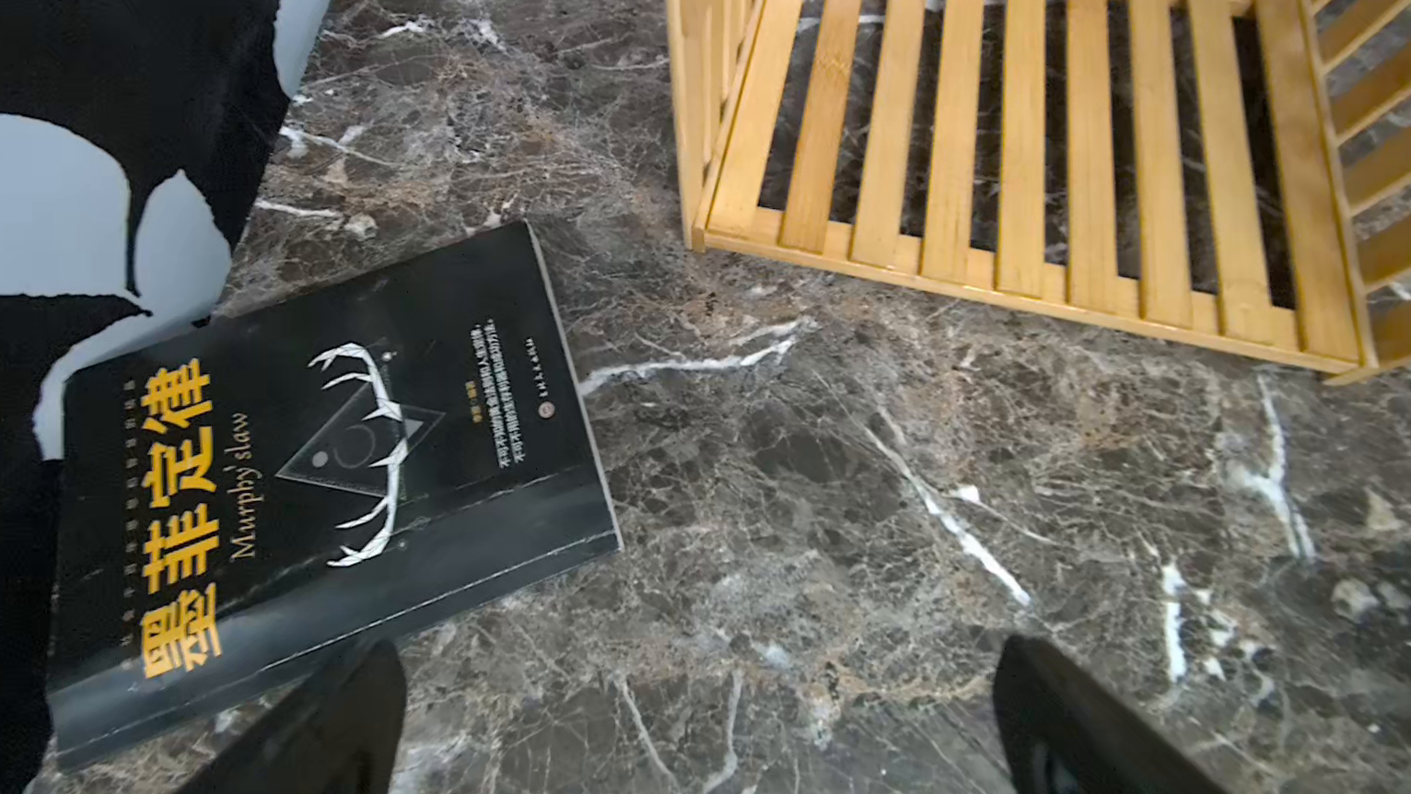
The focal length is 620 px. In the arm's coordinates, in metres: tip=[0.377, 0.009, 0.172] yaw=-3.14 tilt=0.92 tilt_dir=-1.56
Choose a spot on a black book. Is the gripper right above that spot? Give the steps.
Black book: pixel (324, 488)
Spot straight below the gripper: (701, 645)
Offset right in the picture ~ -0.152 m
Offset up in the picture ~ 0.053 m
Picture right, in the arm's axes = (cos(yaw), sin(yaw)) = (cos(-3.14), sin(-3.14)) = (-1.000, -0.002)
Picture up, in the arm's axes = (-sin(yaw), cos(yaw)) = (0.002, -1.000)
Move = offset right * picture right + offset up * picture up = -0.152 * (-1.000, -0.002) + 0.053 * (0.002, -1.000) = (0.152, -0.053) m
Target = tip + move = (0.377, 0.009) + (0.152, -0.053) = (0.529, -0.044) m
Length of the move = sqrt(0.152**2 + (-0.053)**2) = 0.161 m
Lined up (within 0.02 m)? 0.161 >= 0.02, so no
